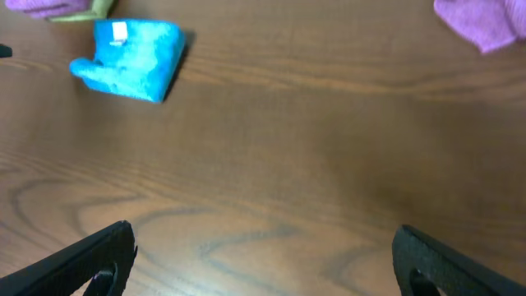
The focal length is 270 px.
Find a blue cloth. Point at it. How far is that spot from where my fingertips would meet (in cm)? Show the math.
Where the fingertips would meet: at (260, 244), depth ≈ 9.5 cm
Blue cloth: at (130, 70), depth ≈ 38.1 cm
Ahead = object depth - fingertip depth = 38.1 - 9.5 = 28.6 cm
Right of the fingertips ≈ -18.7 cm
Down from the fingertips ≈ -14.5 cm
Straight-line distance = √(ahead² + right² + down²) = √(28.6² + (-18.7)² + (-14.5)²) = 37.1 cm
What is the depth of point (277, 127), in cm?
33.9
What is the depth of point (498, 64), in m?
0.314
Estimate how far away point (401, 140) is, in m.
0.300
